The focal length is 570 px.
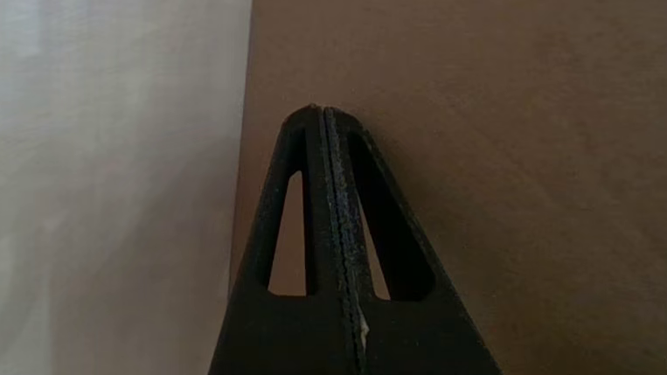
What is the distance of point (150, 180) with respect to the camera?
147 millimetres

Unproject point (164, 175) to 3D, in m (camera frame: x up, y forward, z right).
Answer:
(0.003, 0.149, -0.045)

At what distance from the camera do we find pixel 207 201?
0.161 metres

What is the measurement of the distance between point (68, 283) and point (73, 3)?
7.0 cm

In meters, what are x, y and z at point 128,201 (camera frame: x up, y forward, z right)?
(-0.004, 0.145, -0.054)

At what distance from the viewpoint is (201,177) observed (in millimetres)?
157

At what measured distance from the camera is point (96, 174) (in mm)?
136

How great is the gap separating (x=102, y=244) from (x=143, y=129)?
0.032 metres

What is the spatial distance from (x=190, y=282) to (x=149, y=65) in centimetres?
6.6

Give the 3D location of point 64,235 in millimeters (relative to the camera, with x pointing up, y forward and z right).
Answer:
(-12, 136, -67)

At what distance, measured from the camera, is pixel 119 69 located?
0.131 m

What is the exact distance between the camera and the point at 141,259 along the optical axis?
15.3 cm

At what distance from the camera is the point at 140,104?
138 mm

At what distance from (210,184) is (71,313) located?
0.164ft

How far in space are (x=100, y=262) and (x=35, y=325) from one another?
22 mm

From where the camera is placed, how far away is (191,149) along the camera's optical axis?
0.152m

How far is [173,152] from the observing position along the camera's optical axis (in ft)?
0.487
